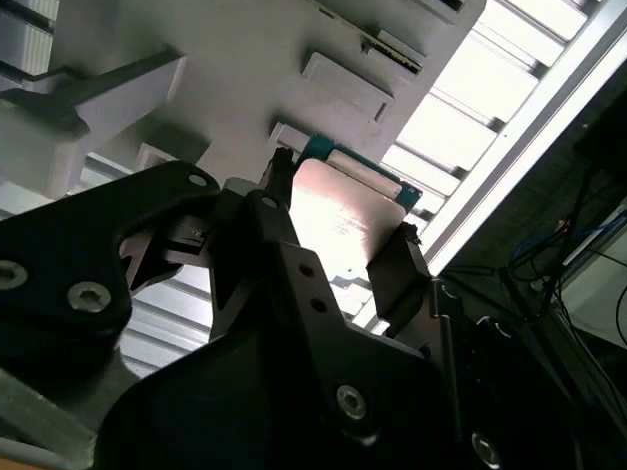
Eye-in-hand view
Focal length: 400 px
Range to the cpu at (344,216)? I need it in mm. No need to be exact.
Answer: 142
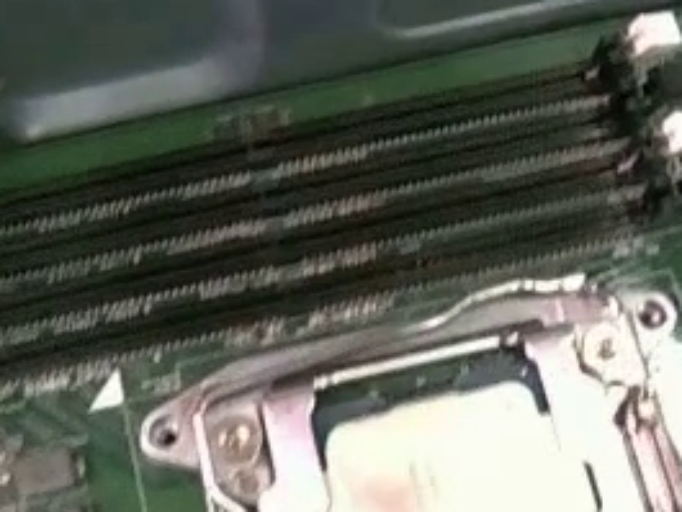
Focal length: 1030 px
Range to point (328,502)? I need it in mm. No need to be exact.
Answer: 177
